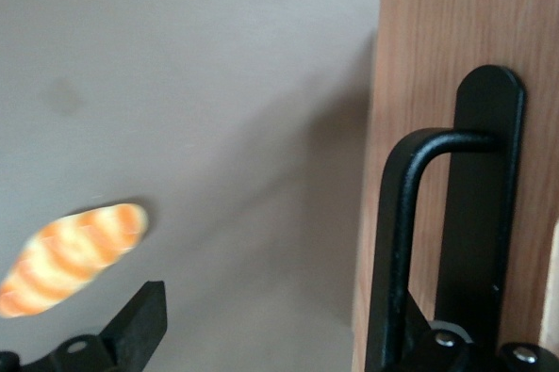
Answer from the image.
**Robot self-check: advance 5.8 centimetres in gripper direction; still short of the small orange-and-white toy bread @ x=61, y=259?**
Yes.

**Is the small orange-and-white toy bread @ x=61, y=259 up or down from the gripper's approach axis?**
Down.

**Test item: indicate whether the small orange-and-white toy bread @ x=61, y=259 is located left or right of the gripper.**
Left.

